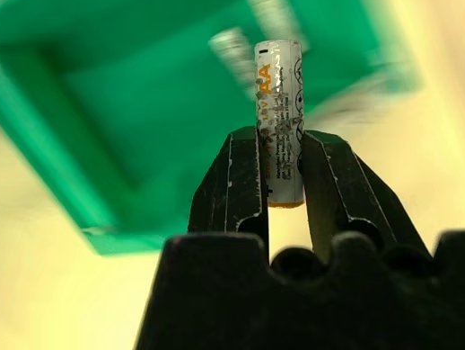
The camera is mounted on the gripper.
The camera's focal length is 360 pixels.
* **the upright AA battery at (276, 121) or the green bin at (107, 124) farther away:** the green bin
